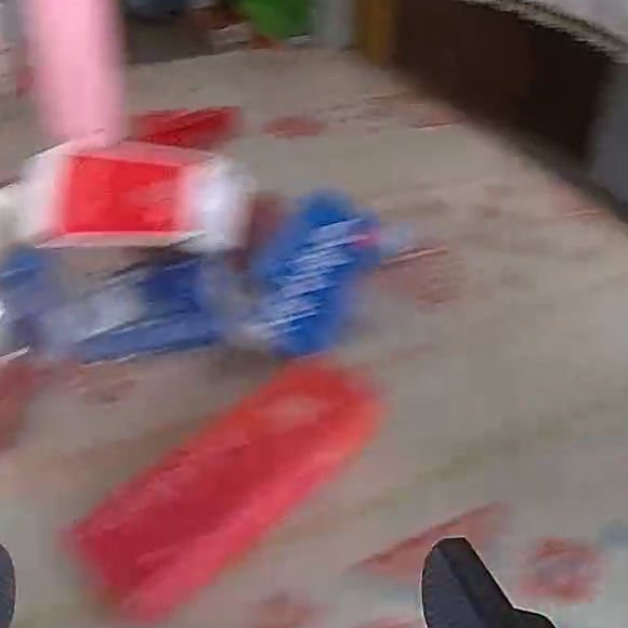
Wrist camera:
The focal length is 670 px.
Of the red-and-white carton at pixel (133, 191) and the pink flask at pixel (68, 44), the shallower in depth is the red-and-white carton.
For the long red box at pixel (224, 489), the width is 4.8 cm.
